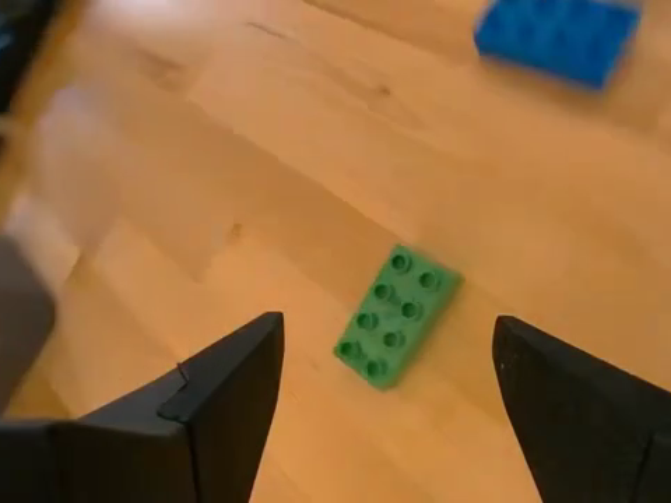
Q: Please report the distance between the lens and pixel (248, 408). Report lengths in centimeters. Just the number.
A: 8.0
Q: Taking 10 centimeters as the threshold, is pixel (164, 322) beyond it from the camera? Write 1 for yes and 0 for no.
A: 1
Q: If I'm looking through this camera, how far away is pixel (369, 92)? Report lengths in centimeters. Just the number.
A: 28.0
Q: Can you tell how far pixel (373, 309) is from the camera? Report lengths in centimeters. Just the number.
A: 23.1
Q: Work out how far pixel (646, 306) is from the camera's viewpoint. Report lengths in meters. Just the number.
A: 0.191
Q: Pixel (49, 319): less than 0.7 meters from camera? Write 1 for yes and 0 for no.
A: 1
